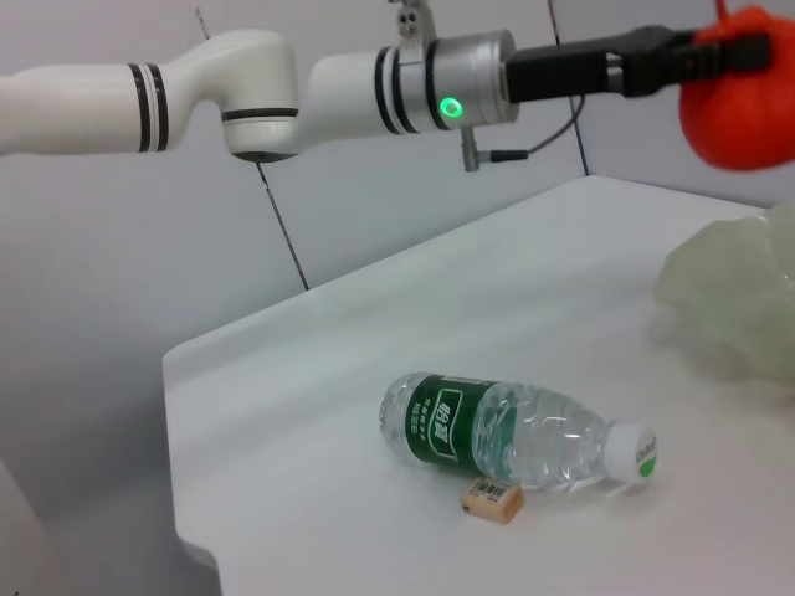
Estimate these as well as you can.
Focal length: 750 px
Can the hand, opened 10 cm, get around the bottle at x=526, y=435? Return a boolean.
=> True
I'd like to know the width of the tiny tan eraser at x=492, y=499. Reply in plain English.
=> The breadth of the tiny tan eraser at x=492, y=499 is about 2 cm.
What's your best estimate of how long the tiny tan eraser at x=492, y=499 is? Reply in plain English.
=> The estimate for the length of the tiny tan eraser at x=492, y=499 is 3 cm.
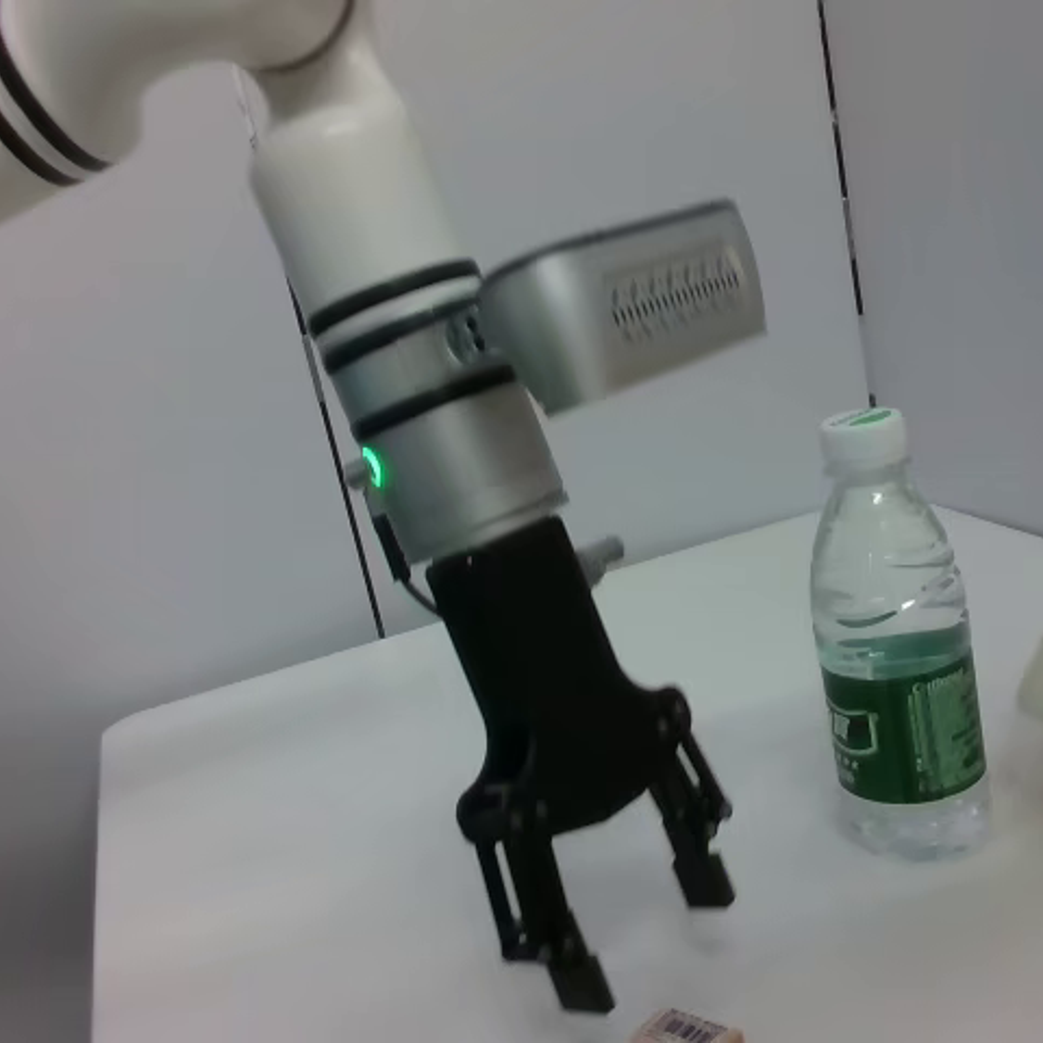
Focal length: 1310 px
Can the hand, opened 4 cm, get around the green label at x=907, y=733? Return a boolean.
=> False
